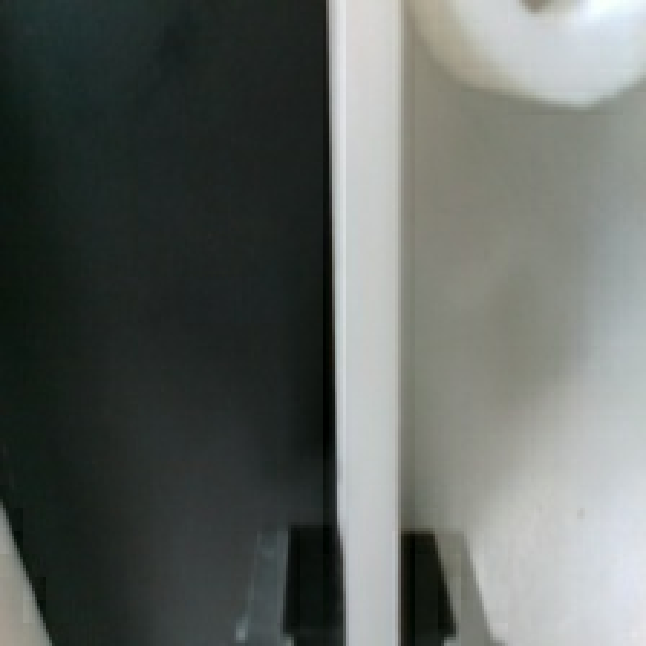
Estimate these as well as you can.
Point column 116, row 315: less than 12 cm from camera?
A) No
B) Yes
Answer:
B
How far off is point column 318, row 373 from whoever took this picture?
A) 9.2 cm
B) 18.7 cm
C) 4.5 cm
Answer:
A
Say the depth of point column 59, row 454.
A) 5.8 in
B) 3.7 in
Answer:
B
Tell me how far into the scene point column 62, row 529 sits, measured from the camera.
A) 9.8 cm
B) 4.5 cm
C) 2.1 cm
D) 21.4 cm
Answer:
A
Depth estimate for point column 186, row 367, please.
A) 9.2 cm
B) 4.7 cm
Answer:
A
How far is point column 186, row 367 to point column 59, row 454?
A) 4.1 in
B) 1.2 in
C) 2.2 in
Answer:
B
